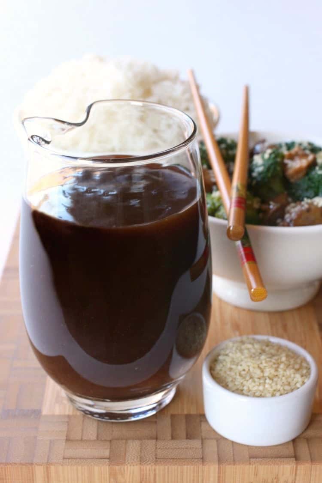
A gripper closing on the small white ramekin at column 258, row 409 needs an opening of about 2 inches.
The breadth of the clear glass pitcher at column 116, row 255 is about 4 inches.
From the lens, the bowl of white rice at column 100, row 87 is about 29 inches away.
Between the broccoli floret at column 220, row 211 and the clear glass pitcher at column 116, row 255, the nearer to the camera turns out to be the clear glass pitcher.
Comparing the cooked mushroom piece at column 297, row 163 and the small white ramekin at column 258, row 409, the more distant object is the cooked mushroom piece.
